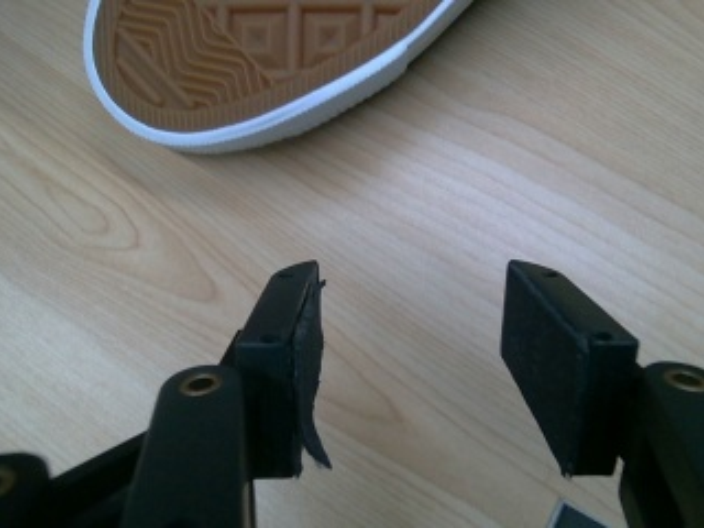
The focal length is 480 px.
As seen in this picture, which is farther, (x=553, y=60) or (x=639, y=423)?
(x=553, y=60)

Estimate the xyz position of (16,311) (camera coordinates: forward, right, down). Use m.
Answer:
(0.175, -0.120, 0.017)

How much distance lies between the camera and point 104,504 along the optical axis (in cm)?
6.2

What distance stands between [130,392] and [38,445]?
0.108ft

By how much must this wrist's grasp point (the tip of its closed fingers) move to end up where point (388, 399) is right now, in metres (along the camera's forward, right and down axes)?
(0.054, -0.001, 0.040)

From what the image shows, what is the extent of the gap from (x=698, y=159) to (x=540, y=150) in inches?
2.63

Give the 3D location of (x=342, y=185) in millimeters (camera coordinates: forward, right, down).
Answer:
(188, -4, -31)

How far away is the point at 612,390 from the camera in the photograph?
0.07m

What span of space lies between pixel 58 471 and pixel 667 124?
265mm

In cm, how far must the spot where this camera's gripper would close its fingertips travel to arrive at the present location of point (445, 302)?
6.7

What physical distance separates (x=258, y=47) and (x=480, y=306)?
118 millimetres

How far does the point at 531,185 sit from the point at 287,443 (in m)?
0.15

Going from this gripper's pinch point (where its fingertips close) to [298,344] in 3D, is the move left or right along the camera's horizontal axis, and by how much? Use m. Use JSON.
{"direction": "left", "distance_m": 0.022}

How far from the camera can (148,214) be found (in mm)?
185

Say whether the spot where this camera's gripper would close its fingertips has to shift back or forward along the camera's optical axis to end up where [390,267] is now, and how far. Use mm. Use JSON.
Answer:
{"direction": "forward", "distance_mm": 67}

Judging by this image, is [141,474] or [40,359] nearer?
[141,474]

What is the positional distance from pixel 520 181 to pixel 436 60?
65 mm

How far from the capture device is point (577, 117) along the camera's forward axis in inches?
7.75

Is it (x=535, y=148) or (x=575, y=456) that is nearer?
(x=575, y=456)

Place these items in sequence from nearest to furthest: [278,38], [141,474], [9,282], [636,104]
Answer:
[141,474] < [278,38] < [9,282] < [636,104]

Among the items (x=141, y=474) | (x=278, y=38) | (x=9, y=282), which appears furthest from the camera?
(x=9, y=282)

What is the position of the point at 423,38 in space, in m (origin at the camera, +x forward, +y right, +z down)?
(0.162, 0.025, -0.077)

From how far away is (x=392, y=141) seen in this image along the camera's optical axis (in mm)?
194

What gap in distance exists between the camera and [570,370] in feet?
0.24

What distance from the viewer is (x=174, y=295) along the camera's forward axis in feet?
0.58

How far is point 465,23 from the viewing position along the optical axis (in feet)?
0.69

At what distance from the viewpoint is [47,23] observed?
0.21 metres
